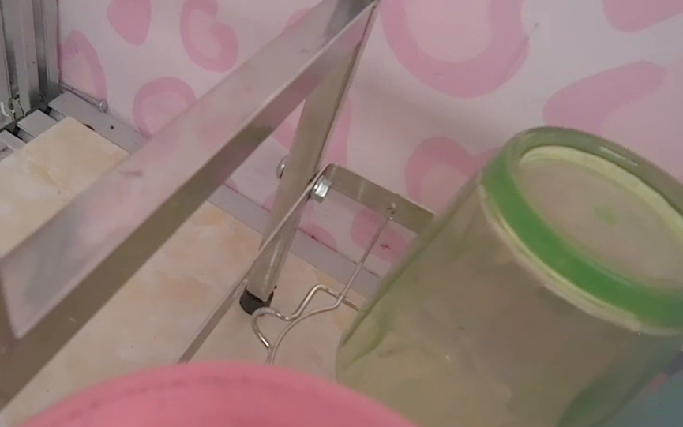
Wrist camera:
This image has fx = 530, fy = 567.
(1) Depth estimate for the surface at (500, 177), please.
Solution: 152 mm, roughly.
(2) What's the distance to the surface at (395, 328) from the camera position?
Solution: 170 mm or so.
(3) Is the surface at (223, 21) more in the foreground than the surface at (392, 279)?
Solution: No.
